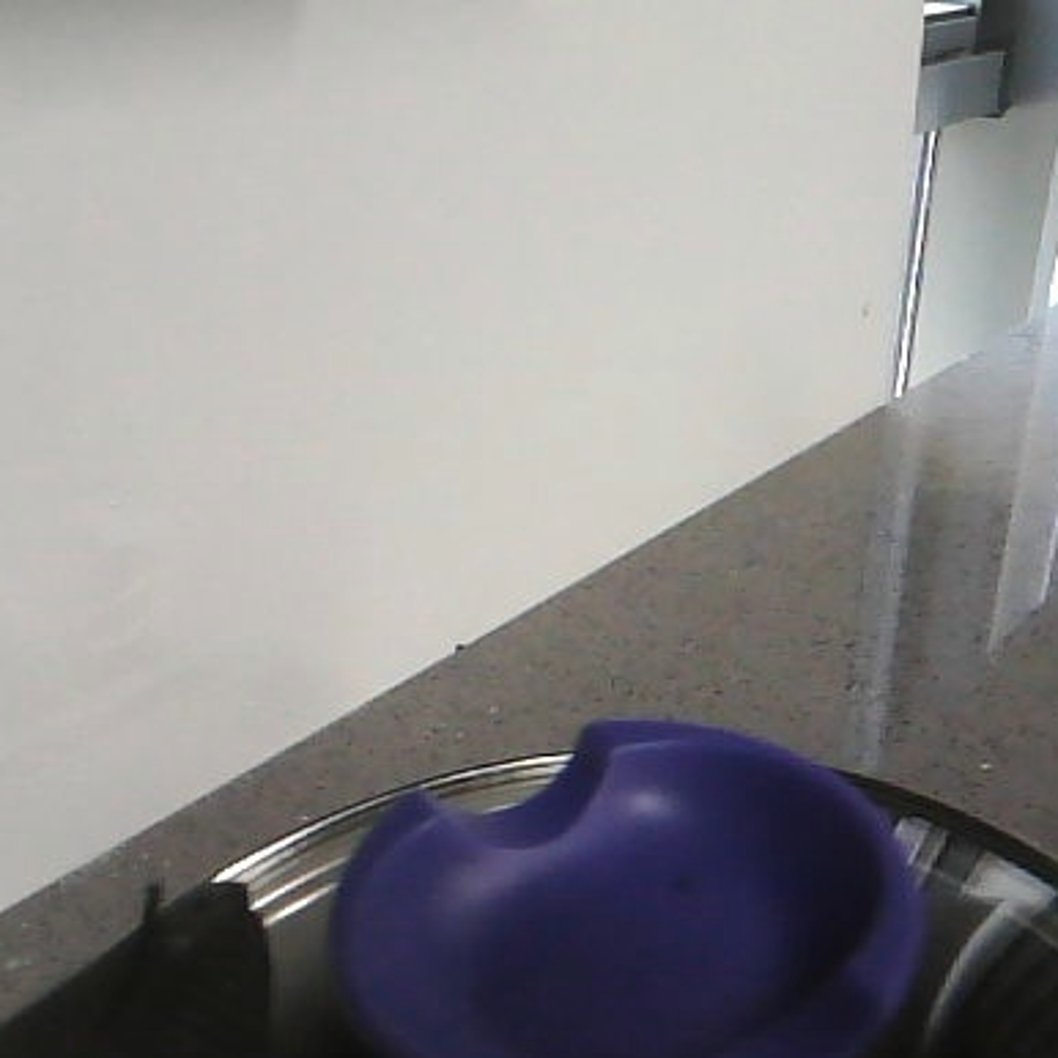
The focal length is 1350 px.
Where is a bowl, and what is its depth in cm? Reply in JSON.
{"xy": [642, 957], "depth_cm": 20.0}
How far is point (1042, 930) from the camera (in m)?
0.235
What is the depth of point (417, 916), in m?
0.200
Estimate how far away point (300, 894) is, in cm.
24.6
